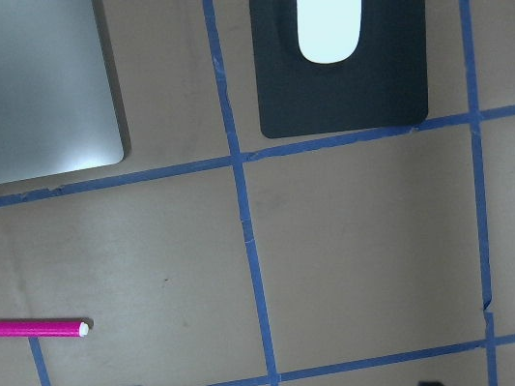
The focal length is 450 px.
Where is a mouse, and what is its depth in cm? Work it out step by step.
Location: (328, 26)
Edges: (298, 31), (359, 31)
Size in the image = 359 - 298 = 61 px
True size ≈ 5.7 cm
Distance from the camera = focal length · true size / size in the image = 450 · 5.7 / 61 = 42.0 cm
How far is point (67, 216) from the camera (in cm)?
45.7
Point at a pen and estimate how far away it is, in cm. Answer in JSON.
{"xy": [23, 329], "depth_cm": 46.7}
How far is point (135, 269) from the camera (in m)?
0.468
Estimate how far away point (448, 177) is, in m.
0.452
